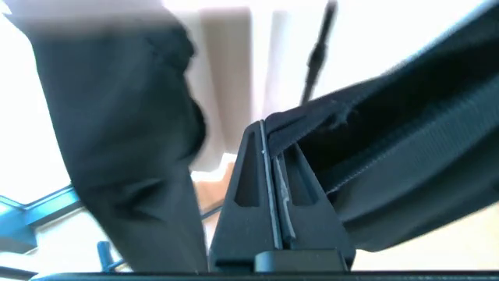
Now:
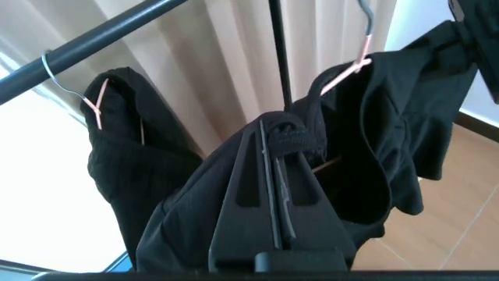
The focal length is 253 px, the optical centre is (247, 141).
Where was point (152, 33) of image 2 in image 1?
out of view
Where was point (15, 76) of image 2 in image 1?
out of view
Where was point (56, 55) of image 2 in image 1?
out of view
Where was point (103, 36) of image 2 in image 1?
out of view
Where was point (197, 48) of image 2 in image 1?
out of view
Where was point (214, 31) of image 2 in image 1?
out of view
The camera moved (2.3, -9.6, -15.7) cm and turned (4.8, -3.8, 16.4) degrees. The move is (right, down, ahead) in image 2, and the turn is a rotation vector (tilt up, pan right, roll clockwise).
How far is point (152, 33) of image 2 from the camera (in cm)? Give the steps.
Match in image 1: out of view, so can't triangulate
Depth by eye ~ 59.0 cm
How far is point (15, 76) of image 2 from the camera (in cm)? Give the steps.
Match in image 1: out of view, so can't triangulate
Depth by eye ~ 30.8 cm
